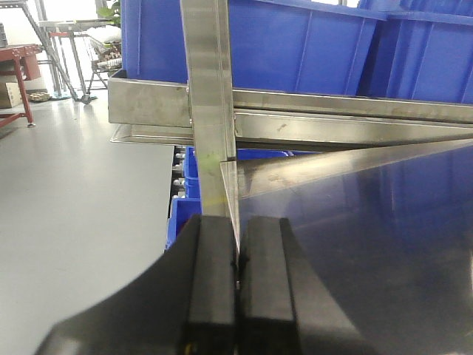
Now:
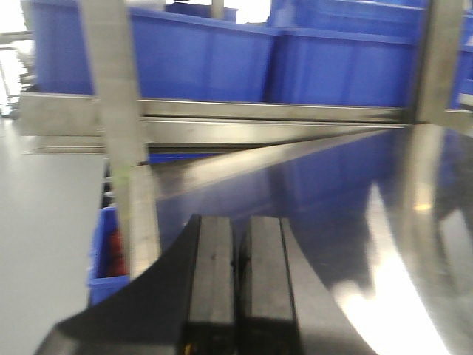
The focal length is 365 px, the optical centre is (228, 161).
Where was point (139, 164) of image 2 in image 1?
[227, 160]
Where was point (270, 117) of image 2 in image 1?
[371, 113]
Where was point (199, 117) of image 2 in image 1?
[291, 111]
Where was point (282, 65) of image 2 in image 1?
[386, 54]
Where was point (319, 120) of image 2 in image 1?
[429, 119]
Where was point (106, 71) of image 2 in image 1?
[201, 57]
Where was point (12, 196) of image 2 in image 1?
[83, 177]
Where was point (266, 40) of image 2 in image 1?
[370, 25]
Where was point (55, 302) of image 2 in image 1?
[121, 285]
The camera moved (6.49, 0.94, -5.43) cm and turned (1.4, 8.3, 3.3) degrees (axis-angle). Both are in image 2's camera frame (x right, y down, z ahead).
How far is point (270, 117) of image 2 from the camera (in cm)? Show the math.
Same point in image 1: (371, 113)
Lens distortion: small
Without the rotation = (371, 113) rotated by (-1.4, -8.3, -3.3) degrees = (310, 118)
Disparity in x = 310 − 270 = 40 px
Pixels from centre = 310 − 228 = 82 px
Depth = (focal length × move right − pixels from centre × move ahead) ÷ disparity = (365 × 6.49 − 82 × (-5.43)) ÷ 40 = (2368.85 − (-445.26)) ÷ 40 = 2814.11 ÷ 40 = 70.4 cm
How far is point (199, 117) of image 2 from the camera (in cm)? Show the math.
Same point in image 1: (291, 111)
Lens distortion: small
Without the rotation = (291, 111) rotated by (-1.4, -8.3, -3.3) degrees = (235, 119)
Disparity in x = 235 − 199 = 36 px
Pixels from centre = 235 − 228 = 7 px
Depth = (focal length × move right − pixels from centre × move ahead) ÷ disparity = (365 × 6.49 − 7 × (-5.43)) ÷ 36 = (2368.85 − (-38.01)) ÷ 36 = 2406.86 ÷ 36 = 66.9 cm
